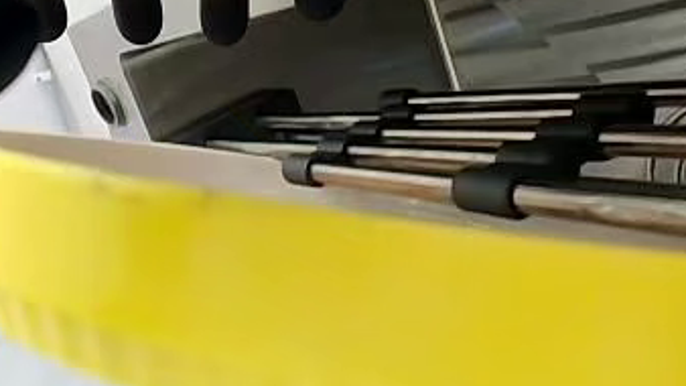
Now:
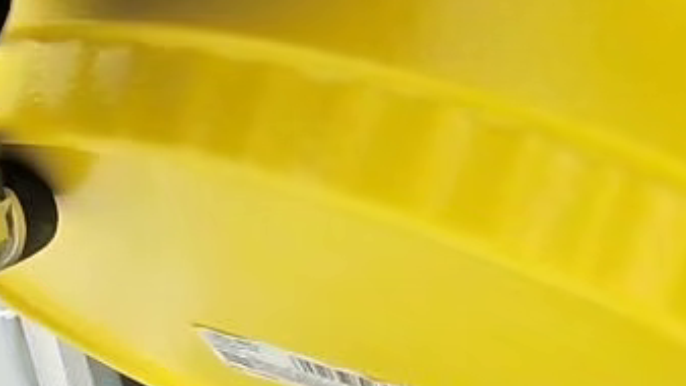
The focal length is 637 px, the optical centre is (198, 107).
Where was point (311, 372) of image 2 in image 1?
hidden
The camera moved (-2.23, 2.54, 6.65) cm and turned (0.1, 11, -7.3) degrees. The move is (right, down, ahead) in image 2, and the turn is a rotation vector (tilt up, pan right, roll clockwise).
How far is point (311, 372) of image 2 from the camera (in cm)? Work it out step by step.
Same point in image 1: hidden, so can't triangulate
Estimated depth ~ 17.8 cm
